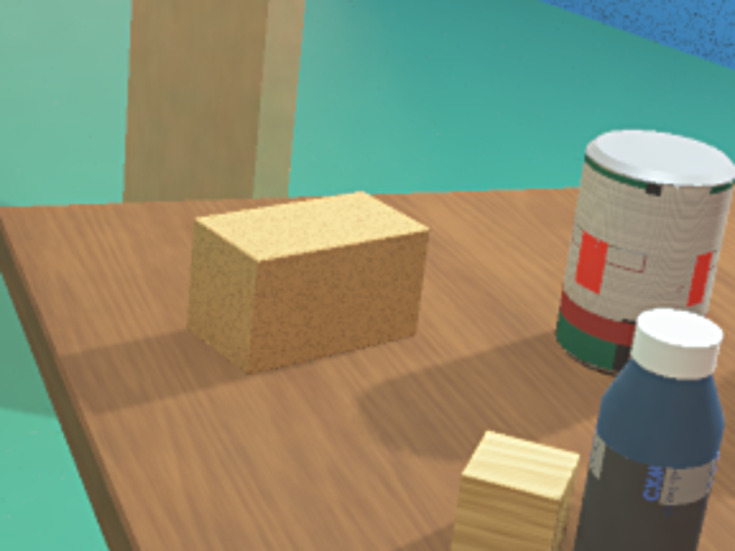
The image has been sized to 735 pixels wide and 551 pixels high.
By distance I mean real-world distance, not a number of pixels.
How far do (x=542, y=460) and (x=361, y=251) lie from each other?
0.18 m

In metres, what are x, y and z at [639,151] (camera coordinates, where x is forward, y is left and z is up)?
(0.732, -0.133, 0.061)

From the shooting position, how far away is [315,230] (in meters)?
0.73

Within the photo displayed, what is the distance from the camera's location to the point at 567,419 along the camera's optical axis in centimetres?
70.3

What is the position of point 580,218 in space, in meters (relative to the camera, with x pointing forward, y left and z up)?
(0.742, -0.106, 0.028)

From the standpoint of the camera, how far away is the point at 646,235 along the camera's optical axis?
2.346 ft

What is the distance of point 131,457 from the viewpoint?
630 mm

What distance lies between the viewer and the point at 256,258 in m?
0.69

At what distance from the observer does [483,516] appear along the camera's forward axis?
22.55 inches

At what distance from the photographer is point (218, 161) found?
2.11 m

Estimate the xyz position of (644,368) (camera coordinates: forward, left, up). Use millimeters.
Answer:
(536, -99, -33)

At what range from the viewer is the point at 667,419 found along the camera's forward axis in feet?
1.74

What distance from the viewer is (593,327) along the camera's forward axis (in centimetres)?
74.3
